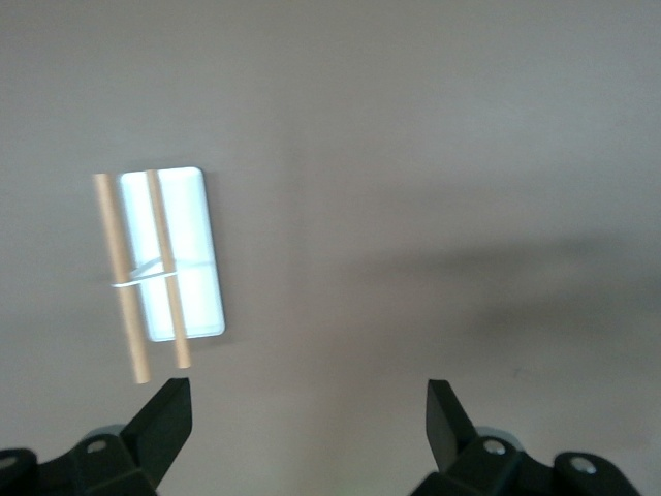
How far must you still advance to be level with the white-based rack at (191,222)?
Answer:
38.9 centimeters from the fingertips.
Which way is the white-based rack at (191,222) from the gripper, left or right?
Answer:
Left, as far as I can tell.
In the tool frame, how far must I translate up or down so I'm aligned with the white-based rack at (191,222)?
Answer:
The gripper should go 6.9 centimeters up.
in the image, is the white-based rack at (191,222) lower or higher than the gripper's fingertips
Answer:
The white-based rack at (191,222) is higher in the image.
